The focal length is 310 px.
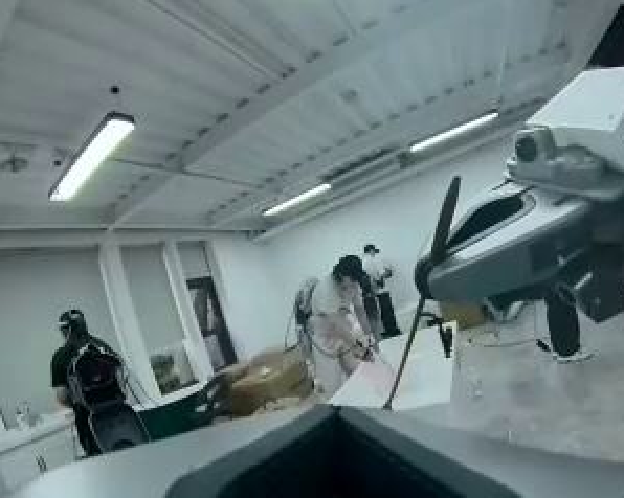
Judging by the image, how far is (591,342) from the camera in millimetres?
2043

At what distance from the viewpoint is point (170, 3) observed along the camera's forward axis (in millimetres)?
1325

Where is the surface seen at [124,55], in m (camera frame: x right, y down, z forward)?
(-1.096, -1.123, 1.541)

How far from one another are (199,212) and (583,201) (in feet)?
15.777

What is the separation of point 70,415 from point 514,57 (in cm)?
551.3

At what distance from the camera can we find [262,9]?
1572 mm

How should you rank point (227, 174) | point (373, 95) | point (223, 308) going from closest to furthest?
point (373, 95), point (227, 174), point (223, 308)

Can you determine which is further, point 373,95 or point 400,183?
point 400,183

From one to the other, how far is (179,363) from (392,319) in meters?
3.065

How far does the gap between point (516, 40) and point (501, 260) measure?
3.499 metres

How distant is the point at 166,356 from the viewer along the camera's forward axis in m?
3.842

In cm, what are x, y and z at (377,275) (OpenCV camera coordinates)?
(96.6, 38.3, 455.0)

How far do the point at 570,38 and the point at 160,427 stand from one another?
5744 mm

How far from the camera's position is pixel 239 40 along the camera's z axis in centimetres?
176.4

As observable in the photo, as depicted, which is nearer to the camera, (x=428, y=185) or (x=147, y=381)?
(x=147, y=381)

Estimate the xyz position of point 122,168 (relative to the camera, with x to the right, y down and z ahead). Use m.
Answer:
(-1.800, -0.767, 2.742)

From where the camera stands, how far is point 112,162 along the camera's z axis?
8.371 ft

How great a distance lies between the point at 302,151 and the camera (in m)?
3.726

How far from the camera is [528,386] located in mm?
1921

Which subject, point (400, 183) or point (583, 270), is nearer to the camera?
point (583, 270)

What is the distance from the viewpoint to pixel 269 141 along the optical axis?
3.221 meters

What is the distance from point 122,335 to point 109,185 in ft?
5.596

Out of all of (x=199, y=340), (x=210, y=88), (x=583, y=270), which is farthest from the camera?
(x=199, y=340)
